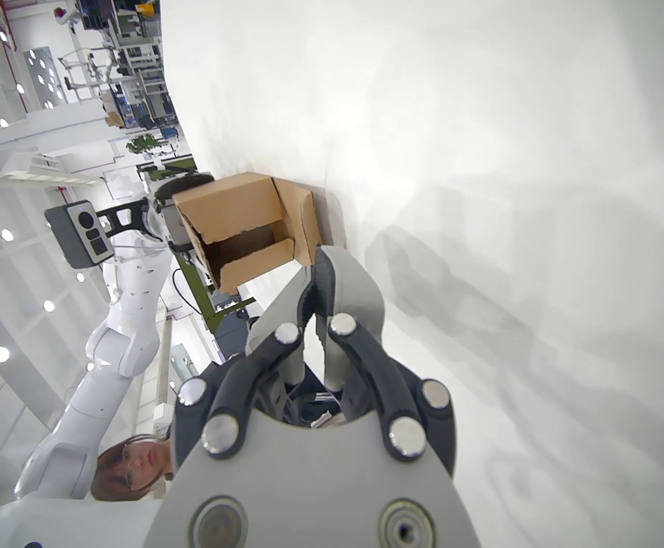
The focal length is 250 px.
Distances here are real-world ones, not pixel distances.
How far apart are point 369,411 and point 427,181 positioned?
0.248 ft

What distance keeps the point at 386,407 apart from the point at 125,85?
6818 millimetres

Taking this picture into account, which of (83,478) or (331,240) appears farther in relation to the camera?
(83,478)

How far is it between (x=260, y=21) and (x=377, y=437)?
20.5 centimetres

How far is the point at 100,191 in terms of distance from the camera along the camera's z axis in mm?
5788

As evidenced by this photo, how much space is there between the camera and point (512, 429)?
0.291 ft

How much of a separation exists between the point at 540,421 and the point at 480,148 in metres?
0.091

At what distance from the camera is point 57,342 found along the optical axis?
13.820ft

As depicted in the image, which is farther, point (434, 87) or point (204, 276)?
point (204, 276)

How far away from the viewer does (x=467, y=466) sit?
129 millimetres

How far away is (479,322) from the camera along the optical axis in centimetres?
8.5

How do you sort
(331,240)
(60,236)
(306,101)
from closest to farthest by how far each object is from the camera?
(306,101)
(331,240)
(60,236)

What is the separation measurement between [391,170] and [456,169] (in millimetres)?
28

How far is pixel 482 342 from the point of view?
0.087m

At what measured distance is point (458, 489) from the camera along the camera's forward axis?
147 millimetres

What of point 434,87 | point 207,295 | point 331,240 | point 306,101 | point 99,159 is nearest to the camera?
point 434,87

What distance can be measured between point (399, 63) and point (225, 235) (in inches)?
6.08

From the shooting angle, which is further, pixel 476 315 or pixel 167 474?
pixel 167 474

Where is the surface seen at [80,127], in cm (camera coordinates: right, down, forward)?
(-476.7, -260.3, 442.2)

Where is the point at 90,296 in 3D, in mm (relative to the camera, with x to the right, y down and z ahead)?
(-5424, 809, 5389)

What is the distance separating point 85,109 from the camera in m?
4.397

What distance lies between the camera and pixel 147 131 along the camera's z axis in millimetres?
5217

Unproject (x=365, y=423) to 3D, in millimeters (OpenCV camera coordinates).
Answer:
(10, 41, 61)
